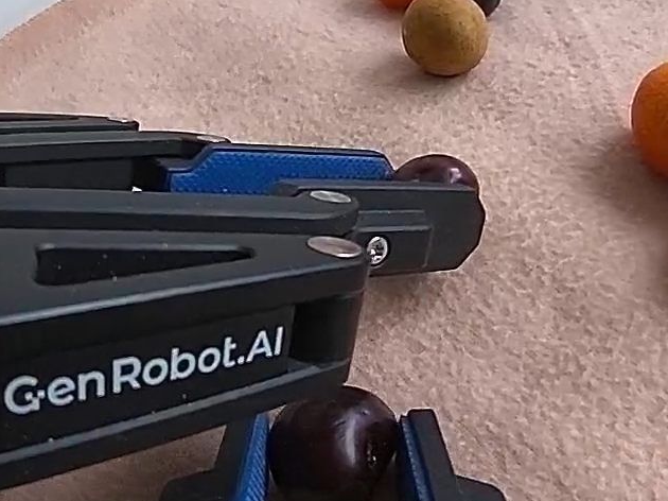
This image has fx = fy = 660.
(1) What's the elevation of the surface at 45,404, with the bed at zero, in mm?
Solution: 78
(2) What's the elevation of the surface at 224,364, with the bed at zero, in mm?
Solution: 64
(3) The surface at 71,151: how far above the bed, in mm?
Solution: 48
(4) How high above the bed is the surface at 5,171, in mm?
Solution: 54
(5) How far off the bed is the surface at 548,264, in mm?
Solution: 0
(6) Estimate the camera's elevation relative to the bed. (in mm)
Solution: 125
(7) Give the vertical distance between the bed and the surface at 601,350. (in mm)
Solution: 0
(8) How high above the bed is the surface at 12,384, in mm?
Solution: 82
